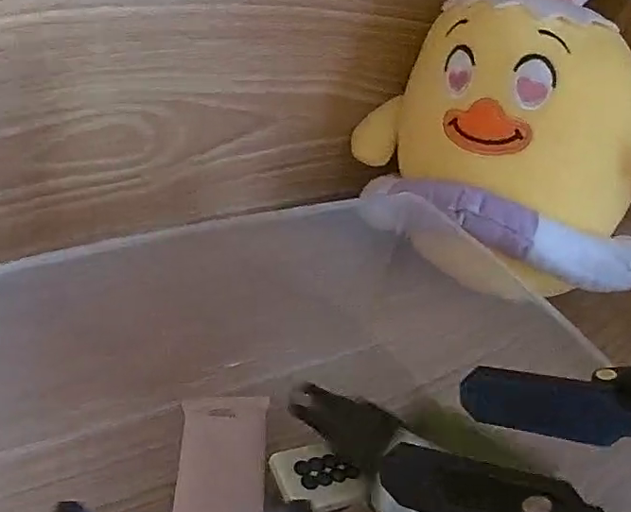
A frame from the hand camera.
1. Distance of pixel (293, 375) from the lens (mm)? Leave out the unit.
248
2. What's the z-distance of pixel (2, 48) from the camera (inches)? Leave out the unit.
8.7
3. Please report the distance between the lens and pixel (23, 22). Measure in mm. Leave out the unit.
221
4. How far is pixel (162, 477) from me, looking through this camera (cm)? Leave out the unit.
19.2
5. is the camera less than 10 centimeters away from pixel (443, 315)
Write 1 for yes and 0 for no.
0
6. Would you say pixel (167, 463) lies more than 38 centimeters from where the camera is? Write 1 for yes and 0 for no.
0
